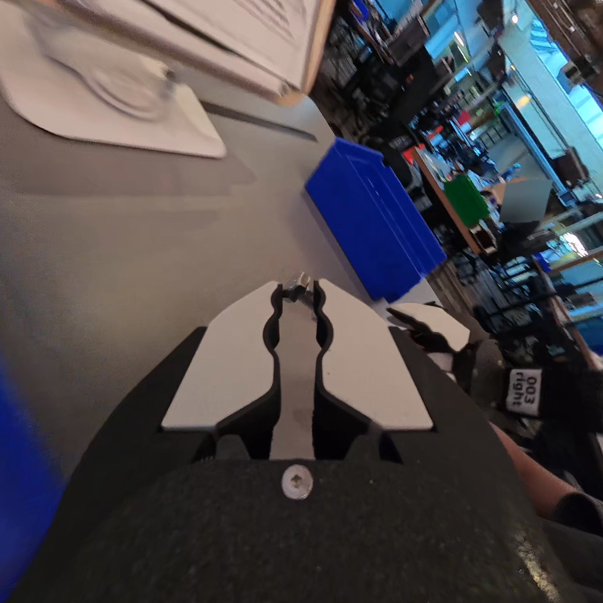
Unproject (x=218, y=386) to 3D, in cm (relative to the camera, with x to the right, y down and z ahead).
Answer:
(-2.3, 2.4, 7.2)

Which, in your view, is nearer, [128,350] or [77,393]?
[77,393]

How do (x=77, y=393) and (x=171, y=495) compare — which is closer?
(x=171, y=495)

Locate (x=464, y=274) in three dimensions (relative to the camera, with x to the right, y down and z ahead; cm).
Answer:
(247.9, -41.4, 393.5)

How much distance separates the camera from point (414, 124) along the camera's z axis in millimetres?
4363

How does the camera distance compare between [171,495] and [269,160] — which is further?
[269,160]

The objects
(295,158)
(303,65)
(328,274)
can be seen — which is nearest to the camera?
(303,65)

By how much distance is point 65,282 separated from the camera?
201 millimetres

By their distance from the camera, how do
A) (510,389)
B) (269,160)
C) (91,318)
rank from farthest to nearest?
(269,160)
(510,389)
(91,318)

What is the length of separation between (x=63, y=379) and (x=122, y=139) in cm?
25.7

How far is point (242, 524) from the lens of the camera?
0.04m

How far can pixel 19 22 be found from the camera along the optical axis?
0.27 m

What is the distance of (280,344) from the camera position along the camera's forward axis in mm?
309

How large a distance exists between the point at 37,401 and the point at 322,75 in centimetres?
460.2

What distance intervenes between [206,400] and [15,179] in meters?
0.28

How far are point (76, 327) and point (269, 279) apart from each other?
0.20 meters

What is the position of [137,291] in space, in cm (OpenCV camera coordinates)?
(-14.7, -0.9, 23.2)

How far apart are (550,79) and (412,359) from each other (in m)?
7.94

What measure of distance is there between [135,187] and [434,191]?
1.79 m

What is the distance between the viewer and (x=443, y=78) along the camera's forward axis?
10.617 ft

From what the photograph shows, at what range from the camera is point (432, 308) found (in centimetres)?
22.5

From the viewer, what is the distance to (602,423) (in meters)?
0.17

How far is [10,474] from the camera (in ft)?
0.48
